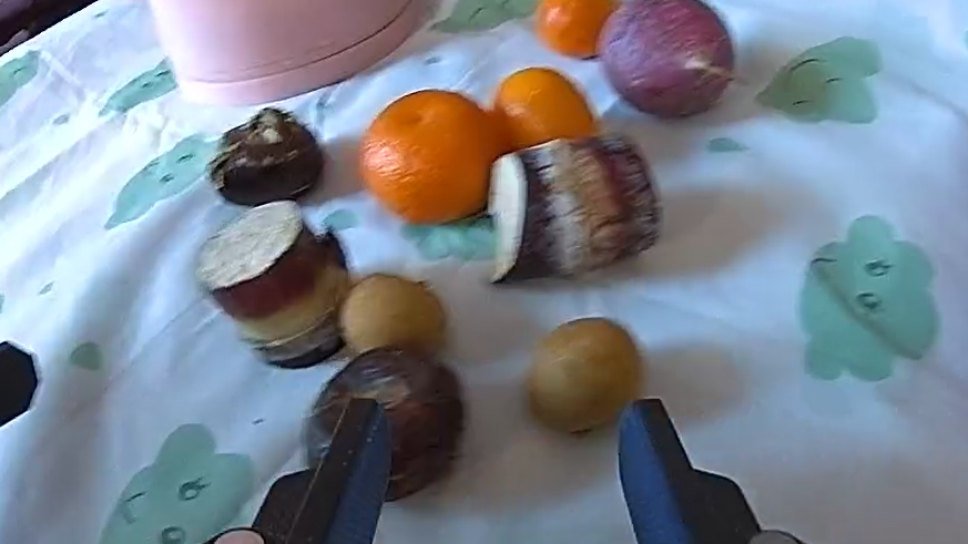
The width of the yellow fruit at (587, 373) is 2.7 cm.
In this photo, of the yellow fruit at (587, 373) and the dark brown fruit at (386, 421), the more distant one is the yellow fruit.
Relative to the camera, the purple round fruit at (668, 52) sits at a depth of 23.2 cm.
